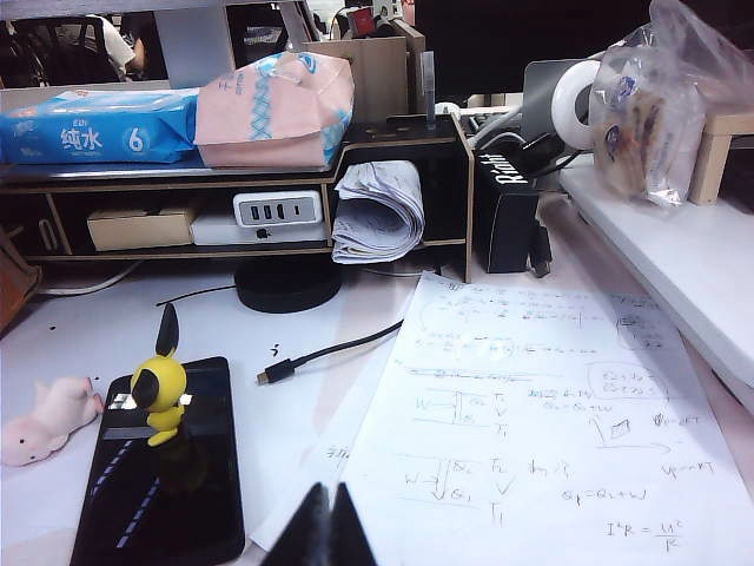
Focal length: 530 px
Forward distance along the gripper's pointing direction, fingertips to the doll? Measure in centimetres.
17.0cm
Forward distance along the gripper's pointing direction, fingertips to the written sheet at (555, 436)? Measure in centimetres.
16.6cm
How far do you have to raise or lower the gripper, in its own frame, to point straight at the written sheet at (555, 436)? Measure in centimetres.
Down 16.6cm
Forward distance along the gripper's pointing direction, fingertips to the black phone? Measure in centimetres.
12.7cm
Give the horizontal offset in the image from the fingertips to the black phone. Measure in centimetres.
Left 11.2cm
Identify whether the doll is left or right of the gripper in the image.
Left
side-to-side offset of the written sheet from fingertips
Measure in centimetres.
Right 10.8cm
